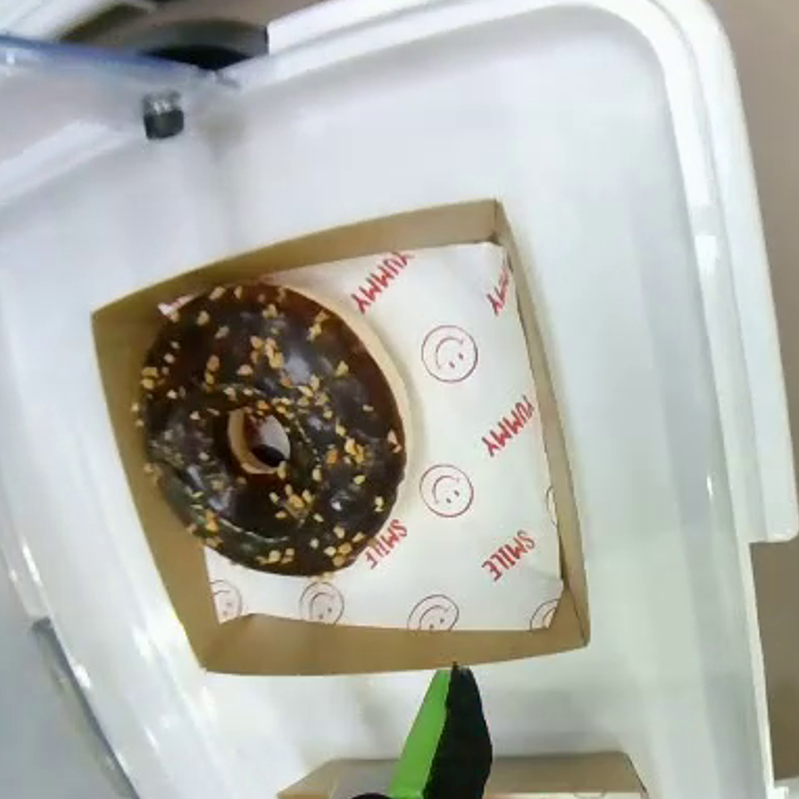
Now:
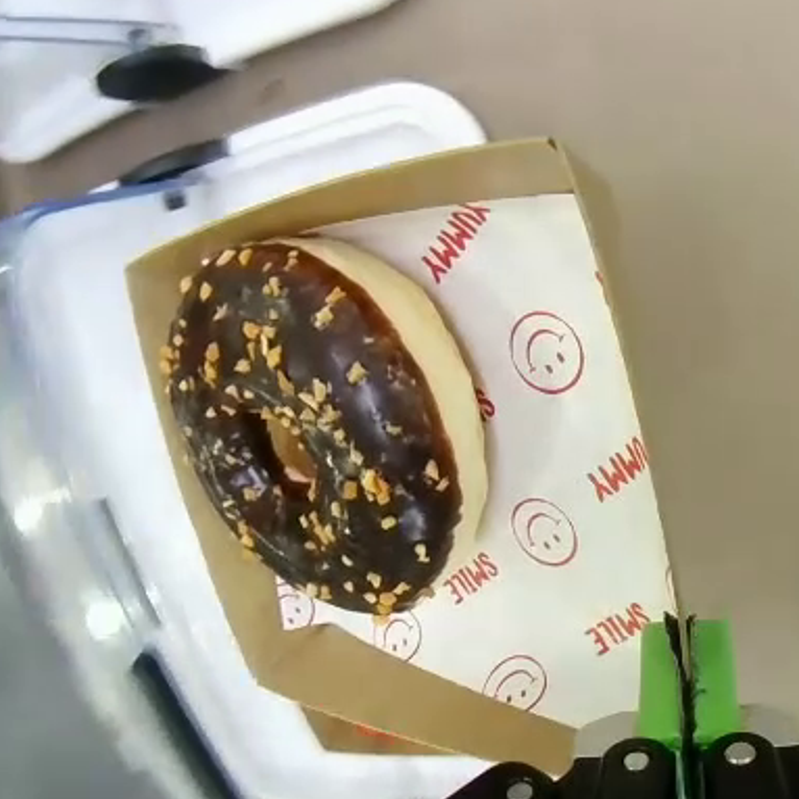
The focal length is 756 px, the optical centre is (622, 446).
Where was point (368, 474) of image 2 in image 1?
moved
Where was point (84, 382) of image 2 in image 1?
[17, 438]
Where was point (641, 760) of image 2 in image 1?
on the gripper
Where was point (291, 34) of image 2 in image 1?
out of view
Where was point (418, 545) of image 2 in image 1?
moved
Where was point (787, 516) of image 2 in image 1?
out of view
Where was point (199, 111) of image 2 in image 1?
[210, 3]
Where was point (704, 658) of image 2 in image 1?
moved
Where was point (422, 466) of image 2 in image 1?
moved
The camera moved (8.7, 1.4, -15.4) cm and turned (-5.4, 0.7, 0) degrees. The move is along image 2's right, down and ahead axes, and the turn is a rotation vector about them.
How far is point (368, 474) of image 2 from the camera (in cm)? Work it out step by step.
In image 1: it moved, so can't triangulate
Depth ≈ 14.1 cm
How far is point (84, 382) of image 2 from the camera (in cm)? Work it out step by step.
In image 1: (17, 438)
Lens distortion: too large to triangulate
Depth ≈ 38.7 cm
